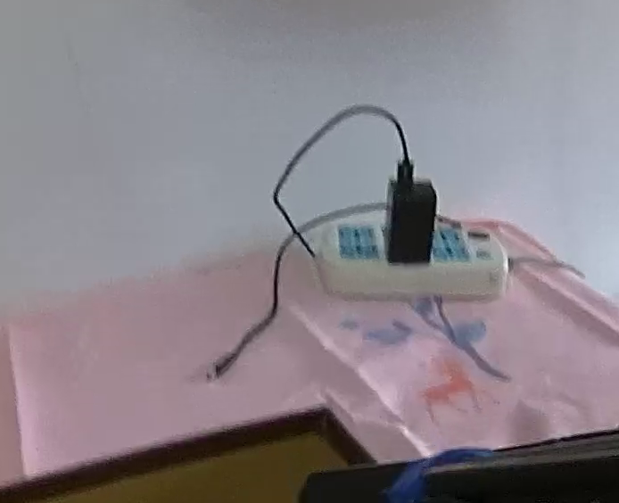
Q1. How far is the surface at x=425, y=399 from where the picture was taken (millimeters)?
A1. 441 millimeters

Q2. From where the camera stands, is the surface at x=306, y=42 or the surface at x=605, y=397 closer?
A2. The surface at x=605, y=397

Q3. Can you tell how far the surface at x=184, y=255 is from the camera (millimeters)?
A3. 600 millimeters

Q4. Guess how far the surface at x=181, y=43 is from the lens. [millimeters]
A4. 529 millimeters

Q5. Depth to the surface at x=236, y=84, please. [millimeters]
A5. 564 millimeters

